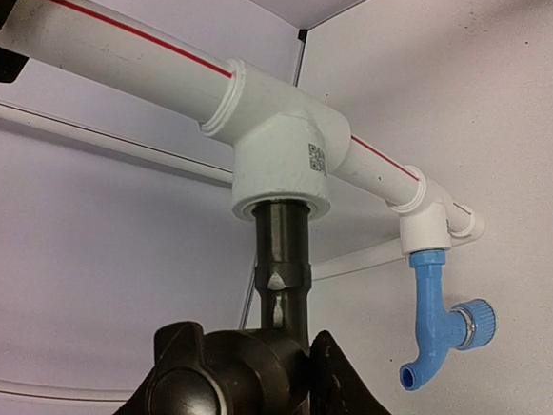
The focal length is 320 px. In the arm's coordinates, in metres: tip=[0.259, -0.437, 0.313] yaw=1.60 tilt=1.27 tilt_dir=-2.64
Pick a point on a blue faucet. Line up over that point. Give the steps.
Blue faucet: pixel (464, 328)
Going straight down, the gripper lands at: (460, 332)
Offset right in the picture: about 0.001 m
Offset up in the picture: about 0.001 m
Picture right, in the arm's axes = (cos(yaw), sin(yaw)) = (cos(1.60), sin(1.60)) = (-0.029, 1.000)
Picture up, in the arm's axes = (-sin(yaw), cos(yaw)) = (-1.000, -0.029)
Move = offset right * picture right + offset up * picture up = 0.001 * (-0.029, 1.000) + 0.001 * (-1.000, -0.029) = (-0.001, 0.001) m
Target = tip + move = (0.259, -0.437) + (-0.001, 0.001) = (0.258, -0.436) m
Distance to move = sqrt((-0.001)^2 + 0.001^2) = 0.001 m
Lined up before moving (within 0.02 m)? 0.001 < 0.02, so yes
